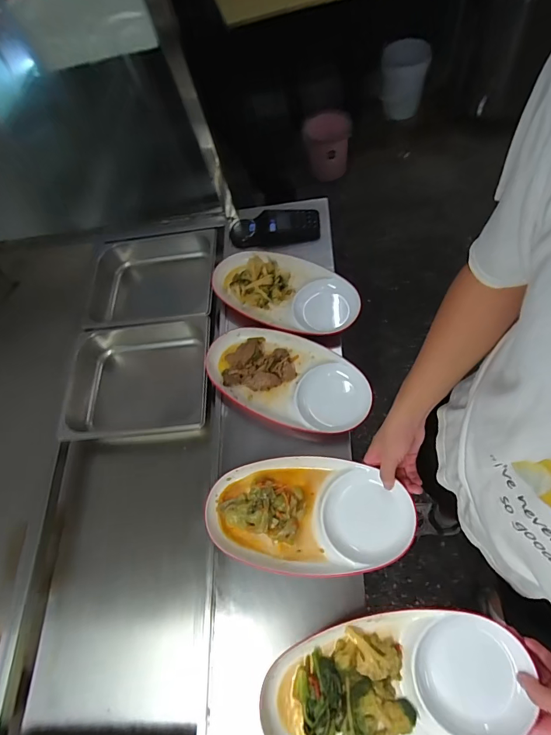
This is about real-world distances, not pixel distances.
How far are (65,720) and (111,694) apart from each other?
72mm

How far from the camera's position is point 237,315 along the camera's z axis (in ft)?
2.815

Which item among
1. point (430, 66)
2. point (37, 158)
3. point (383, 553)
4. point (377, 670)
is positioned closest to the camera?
point (377, 670)

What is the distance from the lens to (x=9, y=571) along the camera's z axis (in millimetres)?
828

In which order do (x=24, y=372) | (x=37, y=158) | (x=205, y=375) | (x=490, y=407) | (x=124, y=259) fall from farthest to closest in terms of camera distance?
(x=37, y=158)
(x=24, y=372)
(x=124, y=259)
(x=205, y=375)
(x=490, y=407)

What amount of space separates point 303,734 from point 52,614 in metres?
0.511

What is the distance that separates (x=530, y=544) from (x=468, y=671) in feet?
0.924

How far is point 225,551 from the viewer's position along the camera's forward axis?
2.075 feet

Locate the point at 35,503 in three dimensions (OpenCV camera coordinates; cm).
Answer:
(-67.1, 38.3, 109.4)

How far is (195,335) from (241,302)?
0.430 ft

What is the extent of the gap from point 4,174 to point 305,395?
1.368m

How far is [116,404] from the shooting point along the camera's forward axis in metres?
0.953

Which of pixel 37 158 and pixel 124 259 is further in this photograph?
pixel 37 158

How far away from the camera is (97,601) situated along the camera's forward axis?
2.439 ft

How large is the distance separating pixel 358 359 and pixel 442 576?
2.725ft

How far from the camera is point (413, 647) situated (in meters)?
0.488

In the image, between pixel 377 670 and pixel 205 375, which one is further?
pixel 205 375

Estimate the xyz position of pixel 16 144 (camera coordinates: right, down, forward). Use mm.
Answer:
(-859, -737, 1337)

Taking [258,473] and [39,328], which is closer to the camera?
[258,473]

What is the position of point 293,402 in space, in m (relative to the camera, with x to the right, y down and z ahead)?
(0.035, 0.067, 0.733)

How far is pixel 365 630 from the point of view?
19.97 inches

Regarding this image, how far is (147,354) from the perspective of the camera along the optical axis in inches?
36.39

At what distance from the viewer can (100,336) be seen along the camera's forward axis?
2.976ft
